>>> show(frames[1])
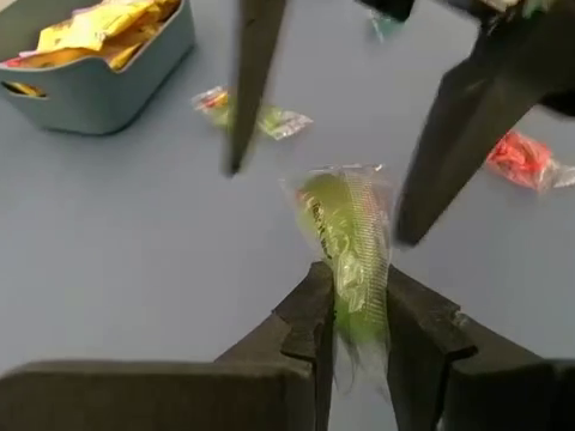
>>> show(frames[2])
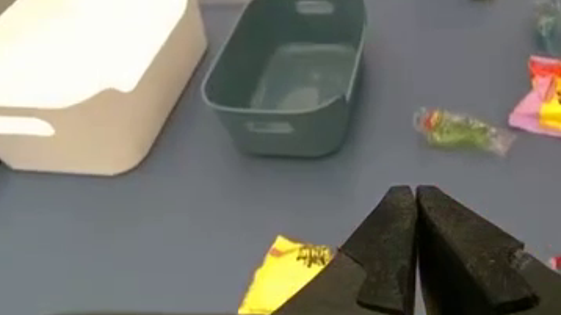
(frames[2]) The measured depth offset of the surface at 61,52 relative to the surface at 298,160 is 11.5 centimetres.
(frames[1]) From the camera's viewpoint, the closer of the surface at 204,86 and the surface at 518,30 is the surface at 518,30.
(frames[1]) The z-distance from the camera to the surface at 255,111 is 10.1 centimetres.
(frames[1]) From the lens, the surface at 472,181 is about 20.9 centimetres away.
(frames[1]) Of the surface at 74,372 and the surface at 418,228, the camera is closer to the surface at 74,372.
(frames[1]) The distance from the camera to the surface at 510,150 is 21.0 centimetres.
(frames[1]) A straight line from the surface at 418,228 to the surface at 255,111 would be 5.6 centimetres long.
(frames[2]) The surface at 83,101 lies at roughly 36.0 centimetres from the camera.
